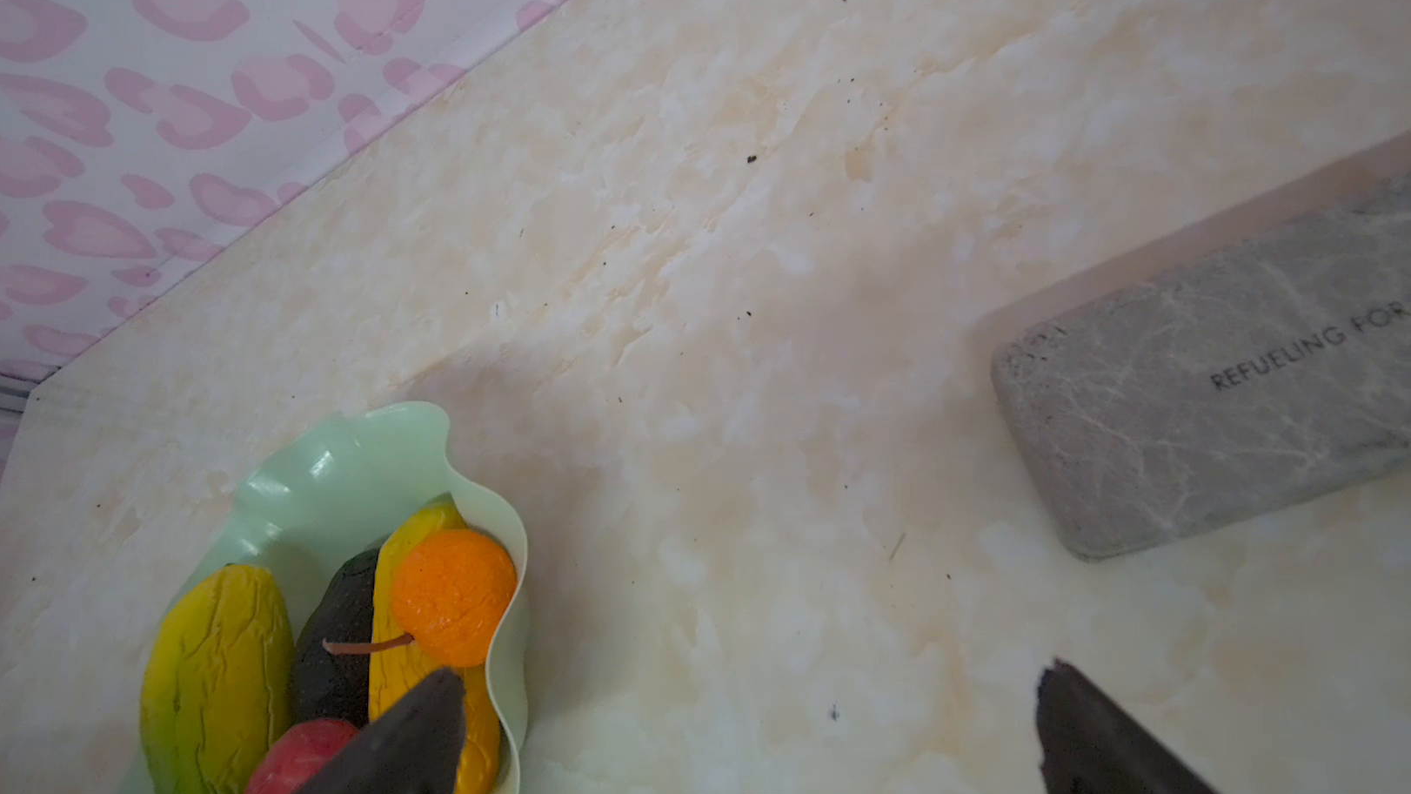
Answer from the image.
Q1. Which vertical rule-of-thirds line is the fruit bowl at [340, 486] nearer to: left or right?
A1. Left.

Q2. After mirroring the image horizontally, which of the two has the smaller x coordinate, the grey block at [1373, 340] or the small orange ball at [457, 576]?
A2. The grey block.

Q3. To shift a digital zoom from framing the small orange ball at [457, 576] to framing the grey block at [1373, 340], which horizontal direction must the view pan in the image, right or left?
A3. Right.

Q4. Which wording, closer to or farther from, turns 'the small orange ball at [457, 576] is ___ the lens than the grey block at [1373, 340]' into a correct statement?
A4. Farther from.

